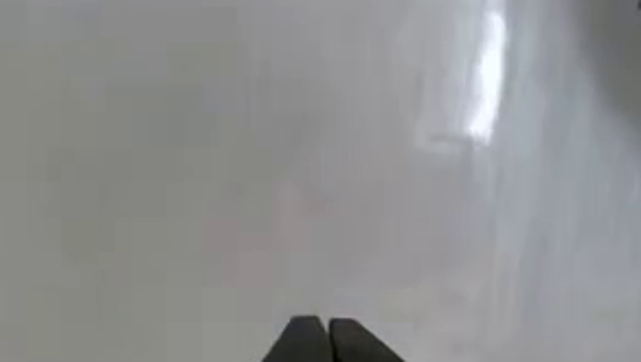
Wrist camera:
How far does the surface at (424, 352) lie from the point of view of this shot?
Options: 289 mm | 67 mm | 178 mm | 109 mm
289 mm
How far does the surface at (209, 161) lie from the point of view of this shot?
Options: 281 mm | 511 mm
281 mm
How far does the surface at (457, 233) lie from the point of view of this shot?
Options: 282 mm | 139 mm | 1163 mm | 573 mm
282 mm
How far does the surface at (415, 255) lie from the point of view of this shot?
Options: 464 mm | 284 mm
284 mm
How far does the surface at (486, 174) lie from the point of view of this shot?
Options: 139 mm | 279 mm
279 mm
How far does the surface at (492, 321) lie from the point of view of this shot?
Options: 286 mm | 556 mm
286 mm
